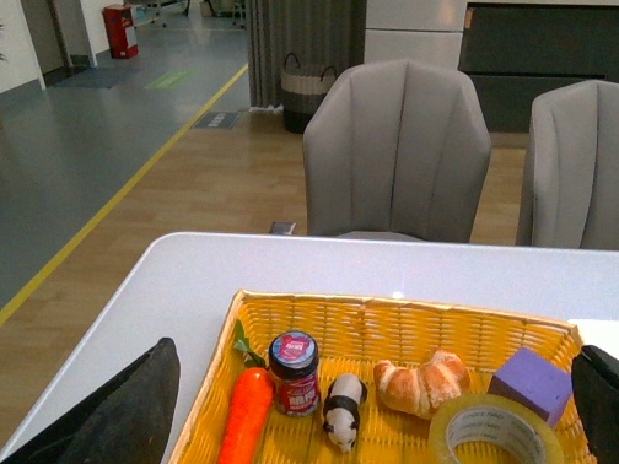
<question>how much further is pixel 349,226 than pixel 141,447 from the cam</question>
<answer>110.4 cm</answer>
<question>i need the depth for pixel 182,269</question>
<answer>74.8 cm</answer>
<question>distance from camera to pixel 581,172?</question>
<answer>102.5 cm</answer>
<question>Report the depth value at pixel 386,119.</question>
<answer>106.7 cm</answer>
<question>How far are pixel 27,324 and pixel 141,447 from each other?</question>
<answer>195.4 cm</answer>
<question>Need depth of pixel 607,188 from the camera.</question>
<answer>104.1 cm</answer>
